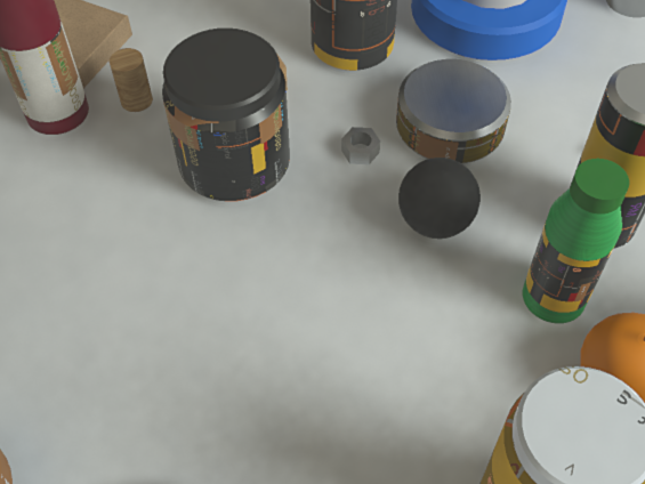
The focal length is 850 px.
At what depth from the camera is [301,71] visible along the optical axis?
70.8 cm

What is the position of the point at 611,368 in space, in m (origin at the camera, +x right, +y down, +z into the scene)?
(0.169, 0.074, 0.500)

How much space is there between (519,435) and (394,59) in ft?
1.36

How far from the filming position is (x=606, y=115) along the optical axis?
516 mm

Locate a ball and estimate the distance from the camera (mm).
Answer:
(438,198), 567 mm

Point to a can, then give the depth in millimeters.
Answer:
(452, 110), 634 millimeters

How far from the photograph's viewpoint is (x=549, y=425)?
378mm

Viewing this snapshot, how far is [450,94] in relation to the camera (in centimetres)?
64.3

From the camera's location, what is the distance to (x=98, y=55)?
0.70 m

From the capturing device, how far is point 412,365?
553mm

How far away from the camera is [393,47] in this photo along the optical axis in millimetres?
714

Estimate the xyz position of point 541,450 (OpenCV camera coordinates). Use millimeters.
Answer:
(95, 90, 372)

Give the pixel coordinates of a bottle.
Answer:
(577, 242)

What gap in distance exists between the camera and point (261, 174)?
0.61 m
